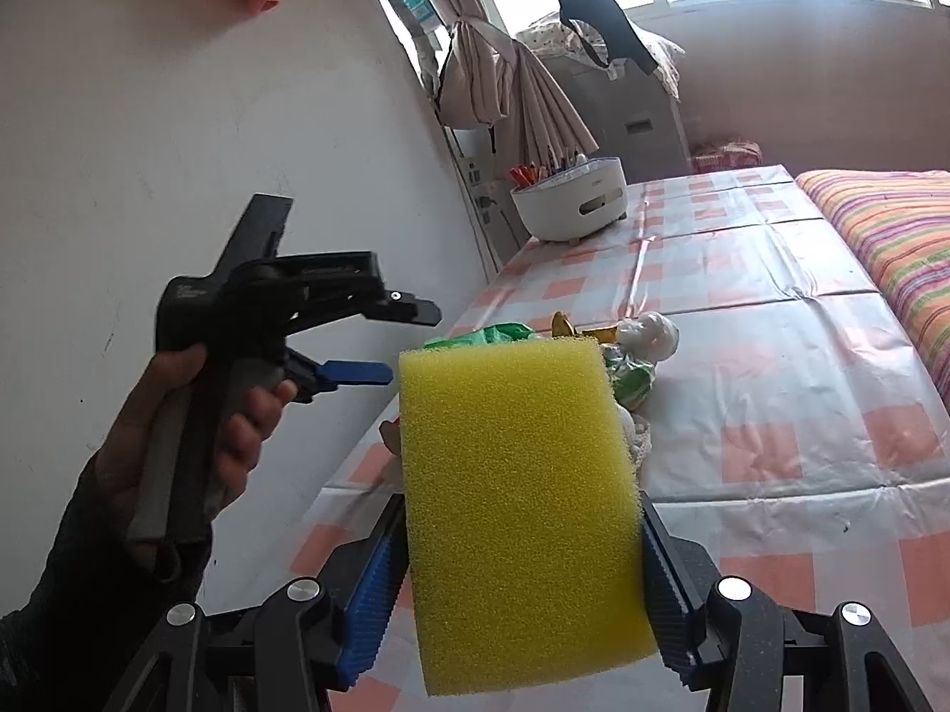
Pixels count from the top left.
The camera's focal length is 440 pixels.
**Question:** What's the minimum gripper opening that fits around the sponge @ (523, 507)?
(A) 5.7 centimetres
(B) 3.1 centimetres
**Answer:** (A)

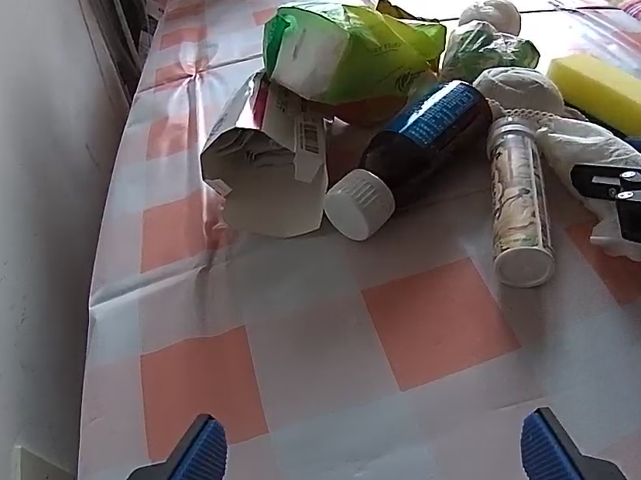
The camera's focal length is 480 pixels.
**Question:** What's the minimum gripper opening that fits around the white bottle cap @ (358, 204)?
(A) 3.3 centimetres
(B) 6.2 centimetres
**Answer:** (A)

